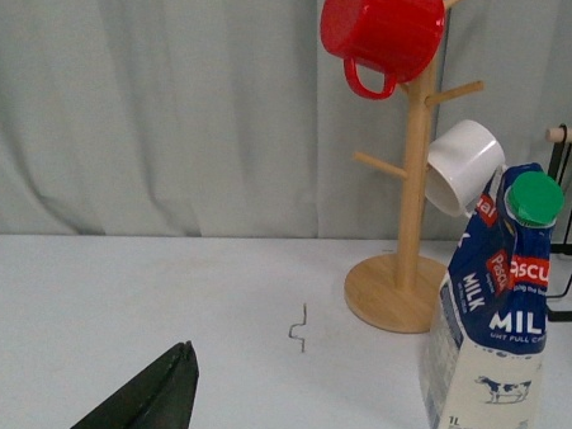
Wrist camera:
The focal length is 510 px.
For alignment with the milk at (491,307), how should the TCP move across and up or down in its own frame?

7.8 centimeters to the right / 12.0 centimeters down

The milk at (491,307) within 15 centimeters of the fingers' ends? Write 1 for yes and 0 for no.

0

